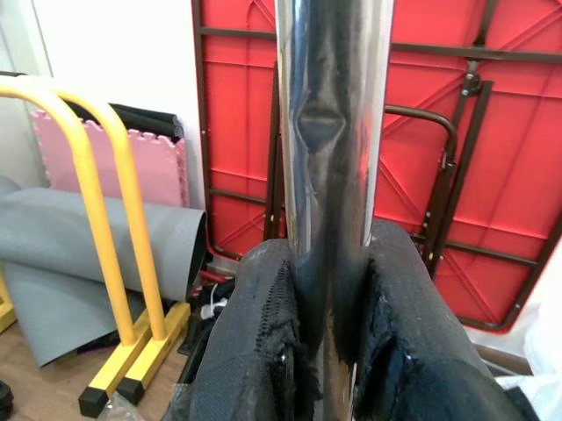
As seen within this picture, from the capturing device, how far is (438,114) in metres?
0.698

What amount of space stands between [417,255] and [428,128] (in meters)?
0.755

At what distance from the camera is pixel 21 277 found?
96.3 centimetres

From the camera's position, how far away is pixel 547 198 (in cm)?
74.7

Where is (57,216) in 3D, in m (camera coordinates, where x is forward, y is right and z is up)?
(0.957, -0.601, -0.024)

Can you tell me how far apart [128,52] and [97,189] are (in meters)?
0.468

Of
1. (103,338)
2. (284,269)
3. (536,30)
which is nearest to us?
(284,269)

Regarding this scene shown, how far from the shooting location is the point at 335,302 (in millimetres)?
73

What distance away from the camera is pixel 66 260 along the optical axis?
3.049 feet

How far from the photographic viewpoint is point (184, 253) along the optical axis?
955mm

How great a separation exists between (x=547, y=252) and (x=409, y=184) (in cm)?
33.0

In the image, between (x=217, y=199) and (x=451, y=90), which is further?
(x=217, y=199)

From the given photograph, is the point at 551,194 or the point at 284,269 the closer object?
the point at 284,269

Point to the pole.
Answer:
[333, 104]

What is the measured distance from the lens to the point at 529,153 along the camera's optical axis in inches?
28.30

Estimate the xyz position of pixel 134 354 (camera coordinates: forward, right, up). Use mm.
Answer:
(1001, -411, -416)

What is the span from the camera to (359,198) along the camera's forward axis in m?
0.064

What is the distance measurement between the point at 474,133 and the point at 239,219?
0.644 metres
